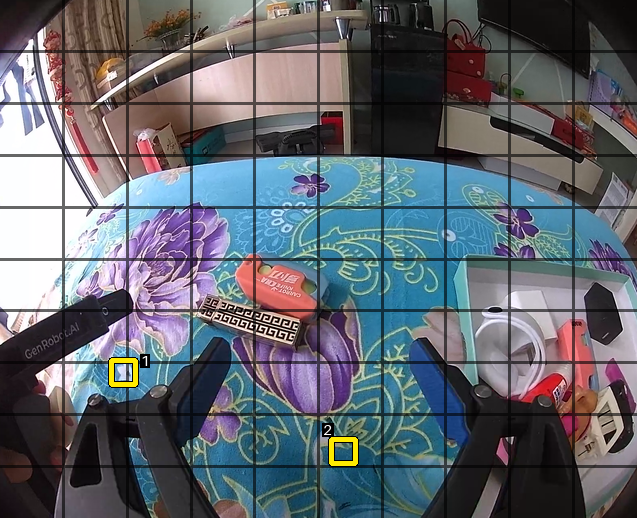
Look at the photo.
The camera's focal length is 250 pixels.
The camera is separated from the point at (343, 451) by 0.112 metres.
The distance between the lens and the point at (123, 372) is 0.145 metres.
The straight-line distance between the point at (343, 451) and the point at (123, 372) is 0.185 metres.
